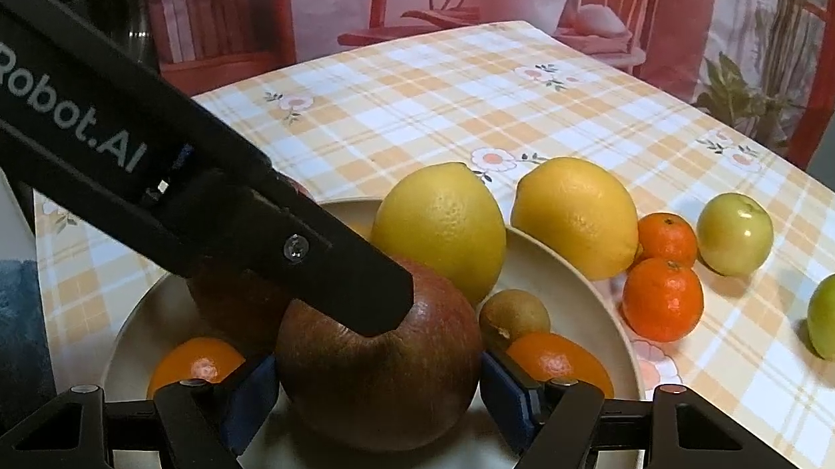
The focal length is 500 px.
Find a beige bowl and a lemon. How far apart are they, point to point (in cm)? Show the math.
Beige bowl: at (285, 456), depth ≈ 16.3 cm
Lemon: at (441, 219), depth ≈ 18.2 cm
Difference across the image ≈ 10.1 cm
Depth difference = 18.2 - 16.3 = 1.9 cm
Total distance = √(difference across the image² + depth difference²) = √(10.1² + 1.9²) = 10.3 cm
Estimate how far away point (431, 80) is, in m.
0.421
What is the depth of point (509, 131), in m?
0.351
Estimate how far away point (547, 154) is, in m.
0.327
